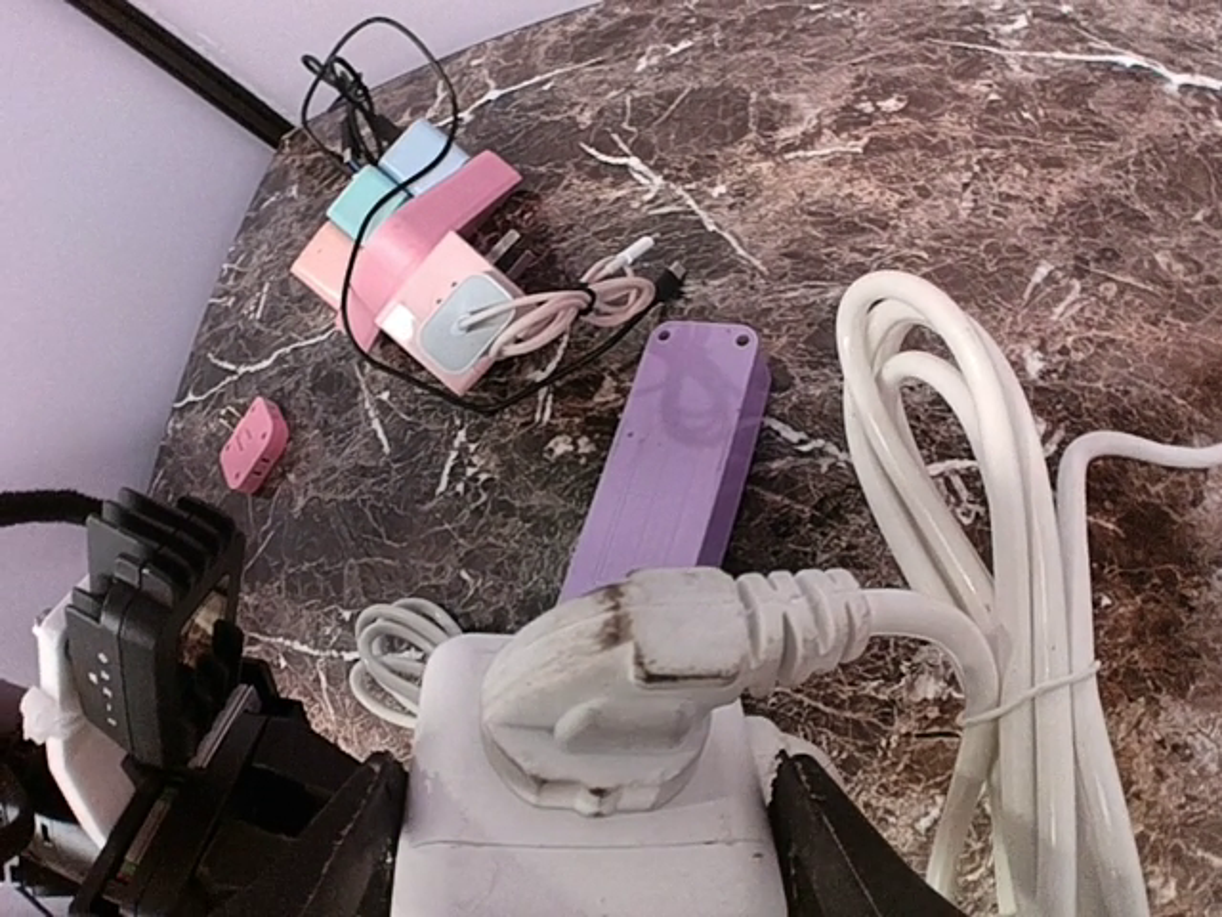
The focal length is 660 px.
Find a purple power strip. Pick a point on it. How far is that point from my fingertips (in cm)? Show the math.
Where the fingertips would meet: at (596, 792), depth: about 9.4 cm
Purple power strip: at (669, 495), depth: about 24.8 cm
Forward = object depth - fingertip depth = 24.8 - 9.4 = 15.4 cm
Right of the fingertips: about 2.8 cm
Down from the fingertips: about -3.8 cm
Distance = sqrt(forward^2 + right^2 + down^2) = sqrt(15.4^2 + 2.8^2 + (-3.8)^2) = 16.1 cm
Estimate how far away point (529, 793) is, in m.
0.08
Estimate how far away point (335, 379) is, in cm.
43.7
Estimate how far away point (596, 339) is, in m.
0.33
